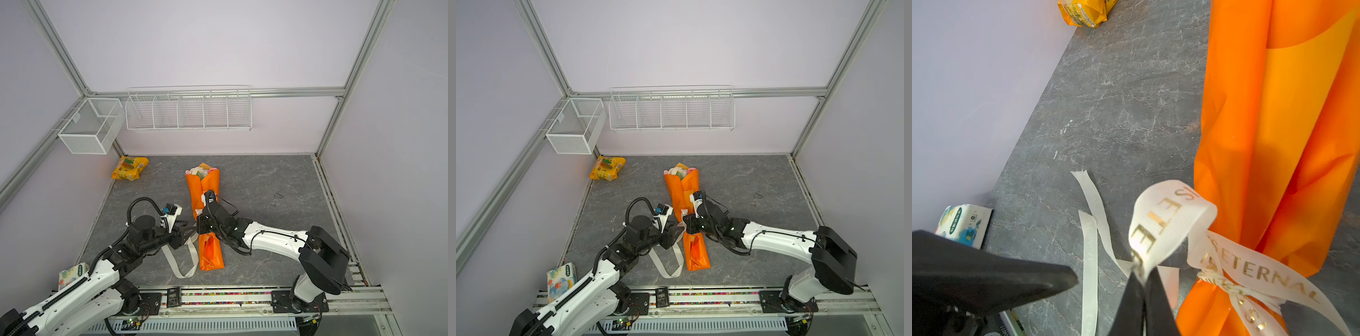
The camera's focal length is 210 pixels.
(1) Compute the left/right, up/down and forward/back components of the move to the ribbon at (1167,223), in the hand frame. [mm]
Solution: Go 11 millimetres right, 28 millimetres up and 1 millimetre forward.
